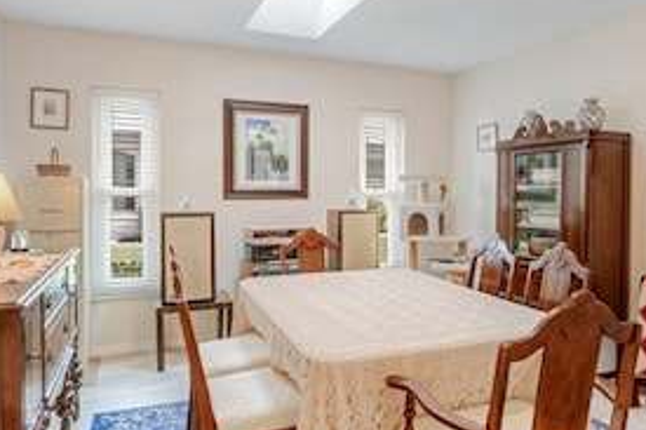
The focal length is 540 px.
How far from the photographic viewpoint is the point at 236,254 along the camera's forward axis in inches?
191

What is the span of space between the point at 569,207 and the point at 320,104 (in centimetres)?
250

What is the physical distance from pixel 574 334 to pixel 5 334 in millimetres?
1575

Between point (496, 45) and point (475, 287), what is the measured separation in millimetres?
2327

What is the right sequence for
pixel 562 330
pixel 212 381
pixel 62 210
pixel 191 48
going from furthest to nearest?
pixel 191 48 > pixel 62 210 > pixel 212 381 > pixel 562 330

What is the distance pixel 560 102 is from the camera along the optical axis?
3999 millimetres

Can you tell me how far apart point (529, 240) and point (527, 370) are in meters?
2.12

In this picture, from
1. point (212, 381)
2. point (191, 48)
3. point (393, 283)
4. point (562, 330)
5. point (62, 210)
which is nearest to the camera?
point (562, 330)

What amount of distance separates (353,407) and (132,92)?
356cm

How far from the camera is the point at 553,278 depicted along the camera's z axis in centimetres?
257

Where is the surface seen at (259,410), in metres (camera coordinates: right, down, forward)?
(-0.20, 0.69, 2.00)

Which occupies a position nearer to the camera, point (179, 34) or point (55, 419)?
point (55, 419)

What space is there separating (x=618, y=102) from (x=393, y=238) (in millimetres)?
2504

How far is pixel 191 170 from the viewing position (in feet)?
15.4

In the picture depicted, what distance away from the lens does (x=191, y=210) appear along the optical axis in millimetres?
4672

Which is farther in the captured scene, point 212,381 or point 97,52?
point 97,52

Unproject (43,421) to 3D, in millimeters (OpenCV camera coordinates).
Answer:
(-925, 708, 2047)

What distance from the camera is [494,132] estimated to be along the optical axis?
15.7 ft

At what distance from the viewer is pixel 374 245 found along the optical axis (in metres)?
4.78

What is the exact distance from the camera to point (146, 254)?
4.69 metres

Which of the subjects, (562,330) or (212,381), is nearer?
(562,330)

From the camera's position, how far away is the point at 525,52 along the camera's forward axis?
4386 millimetres

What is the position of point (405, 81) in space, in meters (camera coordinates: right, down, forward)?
(0.88, -1.34, 5.28)
